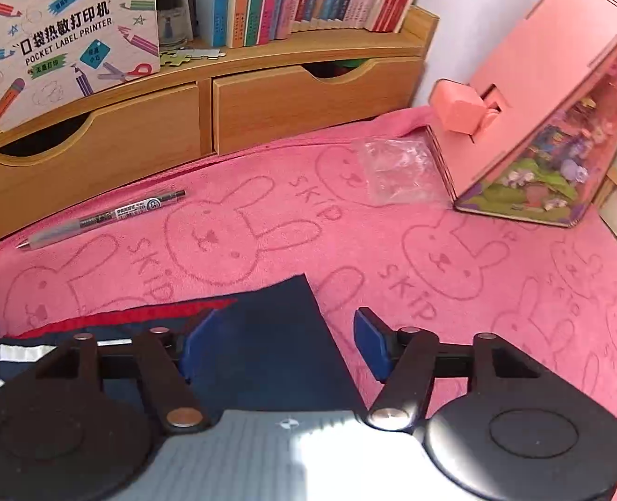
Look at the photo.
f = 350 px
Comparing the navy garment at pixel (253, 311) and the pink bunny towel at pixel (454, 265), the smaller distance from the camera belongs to the navy garment.
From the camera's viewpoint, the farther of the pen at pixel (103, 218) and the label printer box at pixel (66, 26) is the pen.
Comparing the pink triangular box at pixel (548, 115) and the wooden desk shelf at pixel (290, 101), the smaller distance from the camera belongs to the pink triangular box.
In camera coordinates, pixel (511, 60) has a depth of 235 mm.
